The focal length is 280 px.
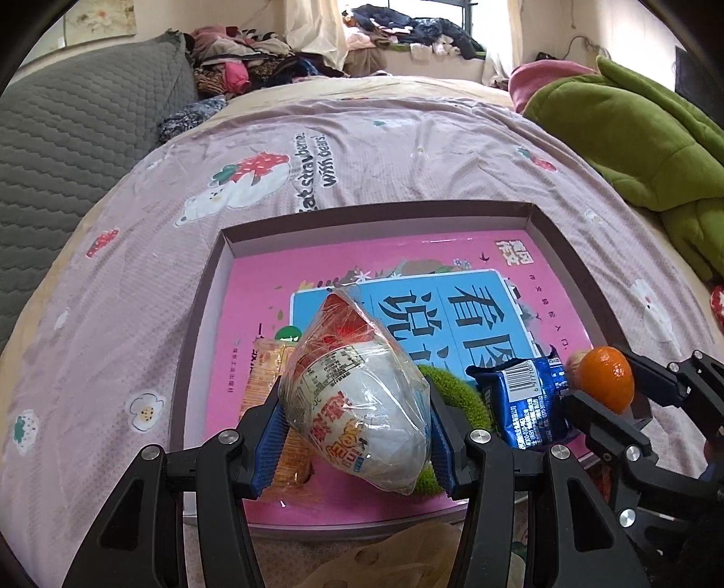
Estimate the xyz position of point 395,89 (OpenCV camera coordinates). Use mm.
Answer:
(128, -752, 729)

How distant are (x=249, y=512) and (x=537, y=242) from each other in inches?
12.14

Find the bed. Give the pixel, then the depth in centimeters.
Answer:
(385, 149), 34.5 centimeters

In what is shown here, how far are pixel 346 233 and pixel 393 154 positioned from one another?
0.19 m

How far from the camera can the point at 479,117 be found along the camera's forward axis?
17.69 inches

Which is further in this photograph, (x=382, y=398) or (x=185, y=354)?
(x=185, y=354)

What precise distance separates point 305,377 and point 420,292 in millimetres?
135

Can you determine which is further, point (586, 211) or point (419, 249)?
point (586, 211)

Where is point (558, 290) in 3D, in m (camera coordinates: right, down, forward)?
(0.169, -0.017, 0.191)

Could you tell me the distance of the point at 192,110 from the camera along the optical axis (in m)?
0.72

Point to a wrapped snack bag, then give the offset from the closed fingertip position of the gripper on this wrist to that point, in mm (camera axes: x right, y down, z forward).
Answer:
(362, 398), offset (2, -10, -55)

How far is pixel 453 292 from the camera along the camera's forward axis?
197 mm

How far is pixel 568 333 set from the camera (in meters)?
0.17

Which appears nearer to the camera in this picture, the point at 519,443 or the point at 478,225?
the point at 519,443

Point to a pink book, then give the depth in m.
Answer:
(254, 317), 0.195 m

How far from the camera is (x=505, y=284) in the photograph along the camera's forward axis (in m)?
0.20

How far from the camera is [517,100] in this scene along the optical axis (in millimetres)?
474

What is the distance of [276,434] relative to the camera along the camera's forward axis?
89 mm

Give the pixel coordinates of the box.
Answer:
(534, 213)

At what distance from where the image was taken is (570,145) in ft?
1.29

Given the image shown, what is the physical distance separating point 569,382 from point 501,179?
274 millimetres

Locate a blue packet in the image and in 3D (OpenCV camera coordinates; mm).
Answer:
(529,398), at (91, 47, 122)
